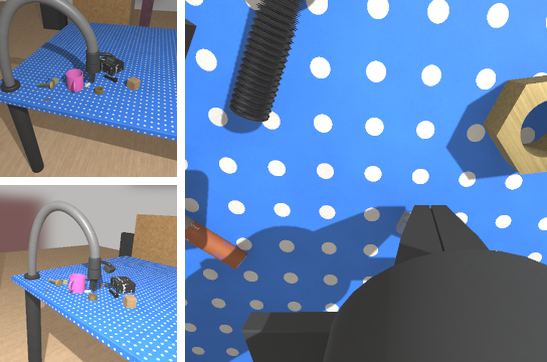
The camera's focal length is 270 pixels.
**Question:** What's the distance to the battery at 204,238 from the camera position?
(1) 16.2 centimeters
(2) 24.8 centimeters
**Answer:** 1

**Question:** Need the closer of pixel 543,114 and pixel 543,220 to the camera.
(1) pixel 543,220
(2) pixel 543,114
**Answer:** 2

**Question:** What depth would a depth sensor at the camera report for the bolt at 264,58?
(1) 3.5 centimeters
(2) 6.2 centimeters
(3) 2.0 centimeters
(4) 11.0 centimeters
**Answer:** 4

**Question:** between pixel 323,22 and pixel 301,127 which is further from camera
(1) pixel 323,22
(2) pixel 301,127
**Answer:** 2

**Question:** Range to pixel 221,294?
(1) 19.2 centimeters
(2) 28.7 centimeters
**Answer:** 1

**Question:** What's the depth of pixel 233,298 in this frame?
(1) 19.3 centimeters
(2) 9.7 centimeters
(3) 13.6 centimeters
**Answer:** 1

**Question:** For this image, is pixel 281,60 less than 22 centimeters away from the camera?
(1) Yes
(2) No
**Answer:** 1

